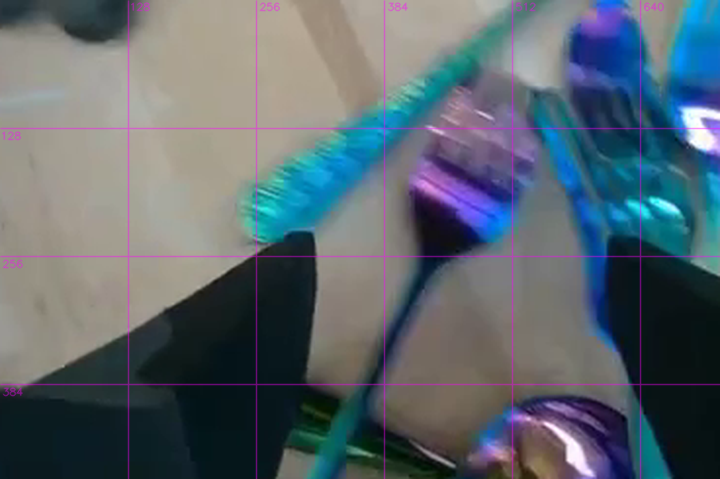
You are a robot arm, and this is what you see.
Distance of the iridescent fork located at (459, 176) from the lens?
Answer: 14.9 centimetres
